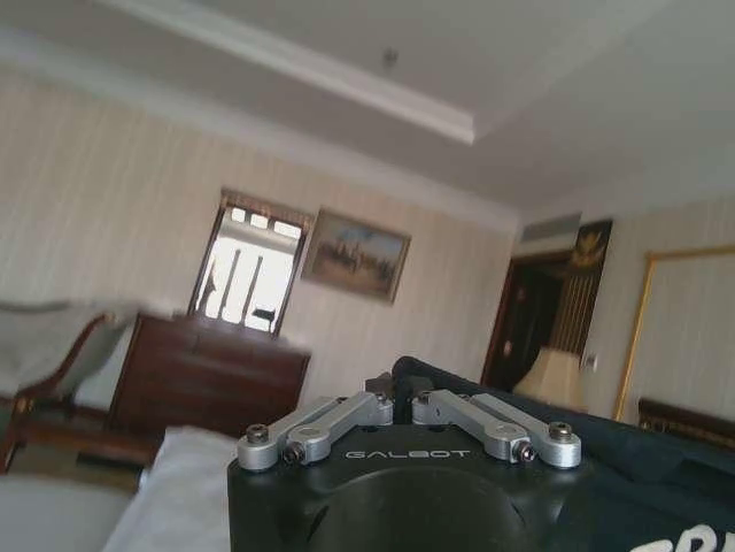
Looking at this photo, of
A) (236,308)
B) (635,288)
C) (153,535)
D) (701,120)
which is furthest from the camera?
(236,308)

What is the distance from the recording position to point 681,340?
2.216 m

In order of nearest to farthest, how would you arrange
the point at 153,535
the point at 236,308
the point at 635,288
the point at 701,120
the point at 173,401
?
the point at 153,535, the point at 701,120, the point at 635,288, the point at 173,401, the point at 236,308

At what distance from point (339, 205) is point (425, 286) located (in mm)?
992

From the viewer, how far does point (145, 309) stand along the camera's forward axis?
2895 mm

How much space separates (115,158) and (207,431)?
2063 millimetres

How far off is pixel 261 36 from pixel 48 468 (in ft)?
8.437

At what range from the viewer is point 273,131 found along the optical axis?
11.590 ft

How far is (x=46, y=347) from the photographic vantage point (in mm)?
2616

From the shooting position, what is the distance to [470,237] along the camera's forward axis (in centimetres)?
395.7

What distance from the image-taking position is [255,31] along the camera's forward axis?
254.4 centimetres

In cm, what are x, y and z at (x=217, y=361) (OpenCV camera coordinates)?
(-99.8, 53.5, 298.9)

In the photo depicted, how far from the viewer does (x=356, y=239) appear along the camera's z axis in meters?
3.700

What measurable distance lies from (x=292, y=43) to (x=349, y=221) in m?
1.449

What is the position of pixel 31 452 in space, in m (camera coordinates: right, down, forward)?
(-1.800, 0.918, 2.403)

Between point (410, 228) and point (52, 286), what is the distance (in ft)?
8.863

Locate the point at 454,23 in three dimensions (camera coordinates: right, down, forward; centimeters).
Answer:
(39.4, -118.3, 207.5)

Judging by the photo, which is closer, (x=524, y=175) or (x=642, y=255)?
(x=642, y=255)

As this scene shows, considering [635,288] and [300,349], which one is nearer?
[635,288]

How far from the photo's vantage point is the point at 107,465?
248.4 cm

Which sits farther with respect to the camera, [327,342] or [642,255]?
[327,342]

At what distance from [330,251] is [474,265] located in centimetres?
128.0

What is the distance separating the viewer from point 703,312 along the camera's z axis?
84.91 inches
